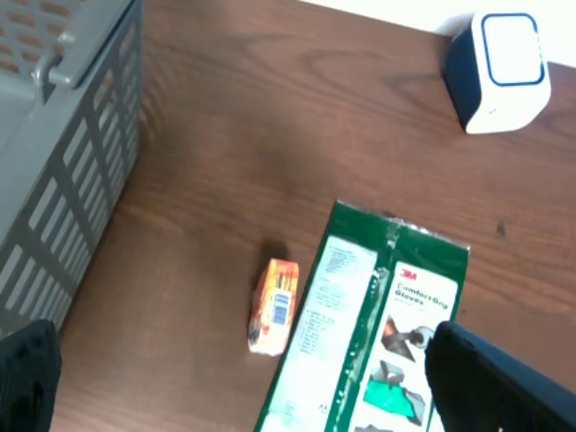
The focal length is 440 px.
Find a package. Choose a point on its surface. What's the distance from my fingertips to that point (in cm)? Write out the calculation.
Where the fingertips would meet: pixel (234, 344), depth ≈ 9.5 cm
Package: pixel (273, 299), depth ≈ 36.4 cm
Ahead = object depth - fingertip depth = 36.4 - 9.5 = 26.9 cm
Right of the fingertips ≈ 3.0 cm
Down from the fingertips ≈ 5.8 cm
Straight-line distance = sqrt(ahead^2 + right^2 + down^2) = sqrt(26.9^2 + 3.0^2 + 5.8^2) = 27.7 cm
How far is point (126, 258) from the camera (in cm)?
41.6
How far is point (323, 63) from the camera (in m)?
0.539
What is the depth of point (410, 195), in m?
0.477
